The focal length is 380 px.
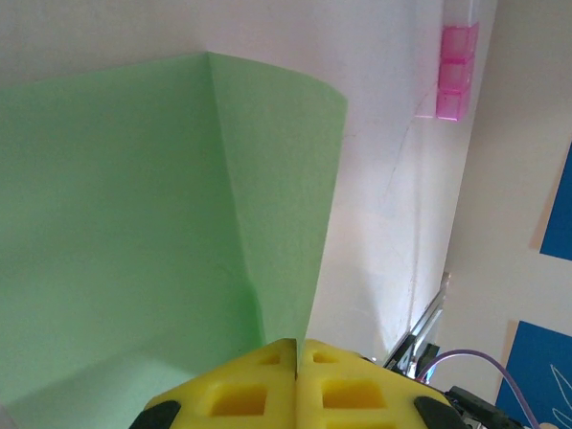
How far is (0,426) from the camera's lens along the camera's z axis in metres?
0.10

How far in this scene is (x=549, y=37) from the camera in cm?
52.5

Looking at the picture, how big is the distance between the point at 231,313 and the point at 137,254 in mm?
64

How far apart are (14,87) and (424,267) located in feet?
1.62

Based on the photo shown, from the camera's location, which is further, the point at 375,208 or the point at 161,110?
the point at 375,208

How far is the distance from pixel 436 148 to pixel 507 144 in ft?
0.84

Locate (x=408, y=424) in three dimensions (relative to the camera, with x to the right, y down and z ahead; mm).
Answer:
(19, 32, 56)

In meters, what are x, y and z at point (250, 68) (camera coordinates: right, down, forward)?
(-0.013, -0.053, 0.136)

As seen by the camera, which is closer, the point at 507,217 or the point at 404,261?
the point at 404,261

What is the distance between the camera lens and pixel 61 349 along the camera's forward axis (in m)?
0.11

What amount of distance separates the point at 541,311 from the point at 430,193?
35.8 cm

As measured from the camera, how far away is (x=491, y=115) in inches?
23.10

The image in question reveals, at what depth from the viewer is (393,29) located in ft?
0.83

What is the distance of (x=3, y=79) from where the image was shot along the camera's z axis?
8.6cm

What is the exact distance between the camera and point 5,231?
9.3cm

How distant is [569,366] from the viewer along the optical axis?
1.975 feet

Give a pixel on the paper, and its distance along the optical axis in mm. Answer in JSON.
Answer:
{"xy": [127, 229], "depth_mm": 121}

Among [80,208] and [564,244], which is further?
[564,244]
